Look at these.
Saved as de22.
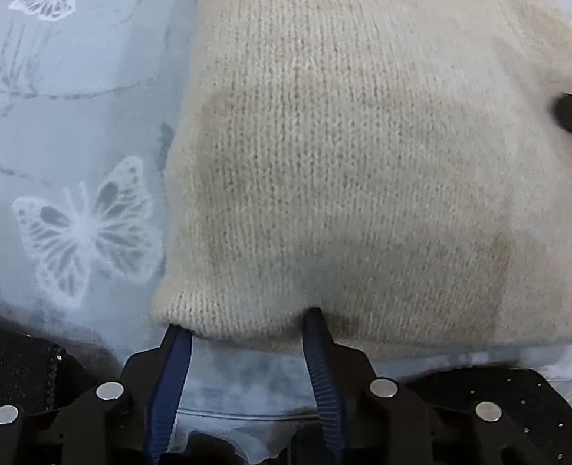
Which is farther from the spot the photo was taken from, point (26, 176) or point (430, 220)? point (26, 176)
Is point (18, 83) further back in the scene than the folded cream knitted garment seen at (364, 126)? yes
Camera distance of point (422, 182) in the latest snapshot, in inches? 4.2 inches
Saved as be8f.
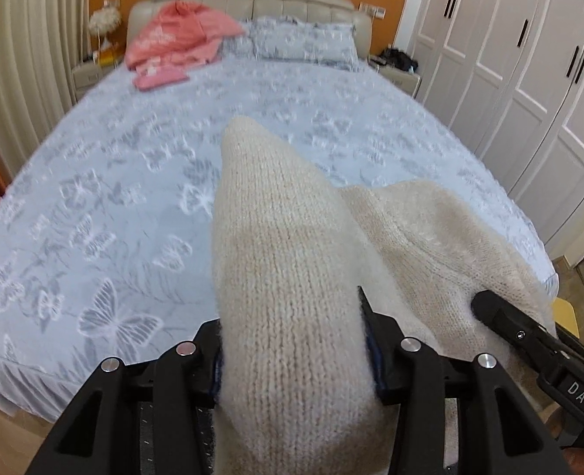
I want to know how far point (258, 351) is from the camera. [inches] 3.1 inches
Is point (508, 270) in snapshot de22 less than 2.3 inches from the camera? no
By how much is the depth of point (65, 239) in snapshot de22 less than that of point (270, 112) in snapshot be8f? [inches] 26.9 inches
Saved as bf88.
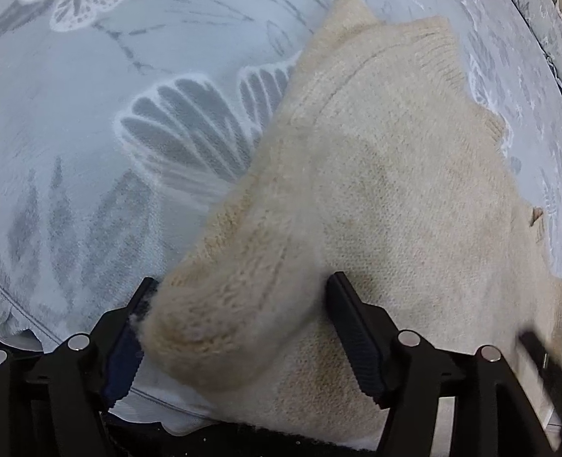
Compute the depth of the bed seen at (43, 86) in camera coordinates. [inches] 3.4 inches
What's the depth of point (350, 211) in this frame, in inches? 4.8 inches
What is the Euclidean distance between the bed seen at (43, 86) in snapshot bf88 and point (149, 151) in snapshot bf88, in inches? 2.2 inches
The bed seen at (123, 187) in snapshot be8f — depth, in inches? 20.3 inches
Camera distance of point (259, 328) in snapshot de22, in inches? 4.5 inches
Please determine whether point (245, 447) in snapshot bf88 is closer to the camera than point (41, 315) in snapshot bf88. no
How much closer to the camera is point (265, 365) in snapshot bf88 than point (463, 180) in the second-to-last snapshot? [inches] 25.5 inches
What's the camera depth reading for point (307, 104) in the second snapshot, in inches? 35.7 inches
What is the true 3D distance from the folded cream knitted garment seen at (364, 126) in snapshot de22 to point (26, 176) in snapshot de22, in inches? 5.7 inches
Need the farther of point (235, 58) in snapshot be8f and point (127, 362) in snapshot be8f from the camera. point (235, 58) in snapshot be8f
